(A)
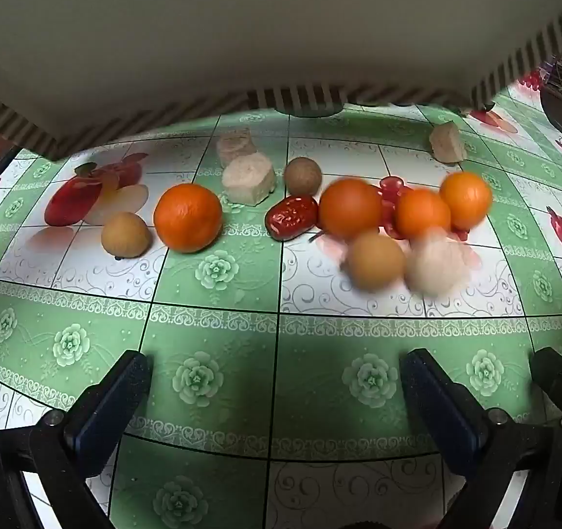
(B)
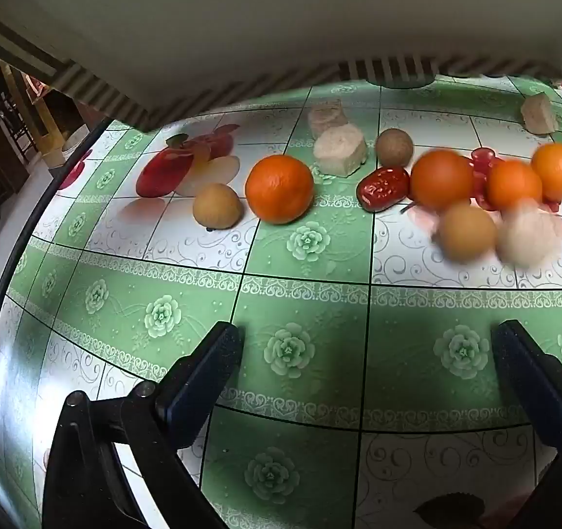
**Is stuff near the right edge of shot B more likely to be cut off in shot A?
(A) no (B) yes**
A

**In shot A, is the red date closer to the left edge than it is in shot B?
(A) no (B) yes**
B

